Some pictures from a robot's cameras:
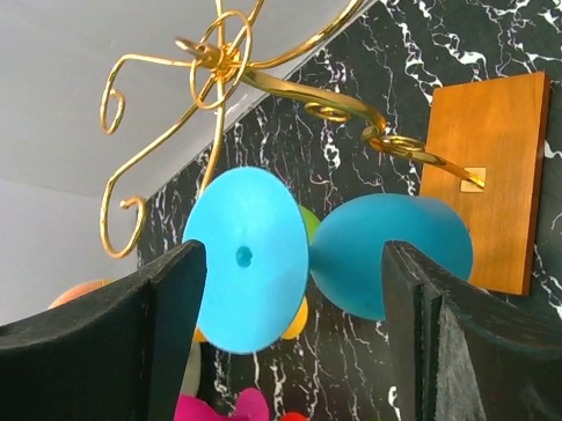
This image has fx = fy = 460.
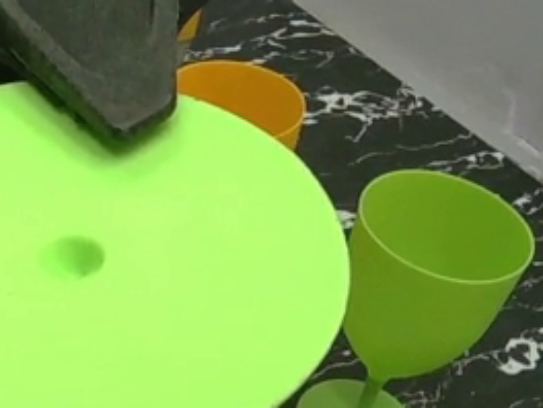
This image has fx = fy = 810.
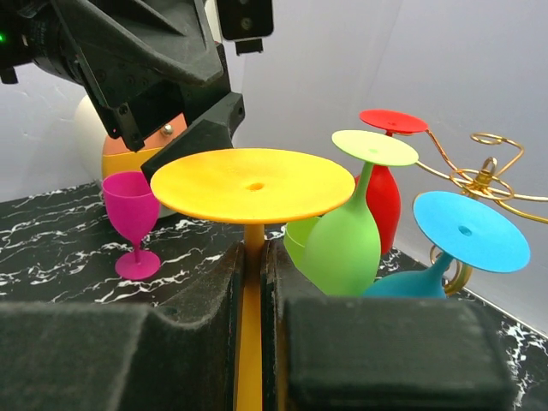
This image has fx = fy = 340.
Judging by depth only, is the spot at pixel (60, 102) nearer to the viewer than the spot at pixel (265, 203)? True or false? false
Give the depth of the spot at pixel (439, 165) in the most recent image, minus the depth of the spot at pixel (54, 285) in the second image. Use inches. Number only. 23.2
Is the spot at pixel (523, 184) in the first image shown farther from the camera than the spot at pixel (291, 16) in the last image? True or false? false
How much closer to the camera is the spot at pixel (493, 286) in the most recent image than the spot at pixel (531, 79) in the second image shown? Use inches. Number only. 5.2
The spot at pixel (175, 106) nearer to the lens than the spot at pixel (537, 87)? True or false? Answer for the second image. true
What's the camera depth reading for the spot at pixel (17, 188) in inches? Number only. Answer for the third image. 28.7
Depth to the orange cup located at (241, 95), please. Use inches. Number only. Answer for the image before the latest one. 19.7
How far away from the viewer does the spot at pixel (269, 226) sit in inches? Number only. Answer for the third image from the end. 7.3
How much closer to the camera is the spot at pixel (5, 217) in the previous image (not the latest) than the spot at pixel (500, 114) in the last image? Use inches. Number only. 19.1
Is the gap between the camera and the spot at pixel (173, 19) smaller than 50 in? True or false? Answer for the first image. true
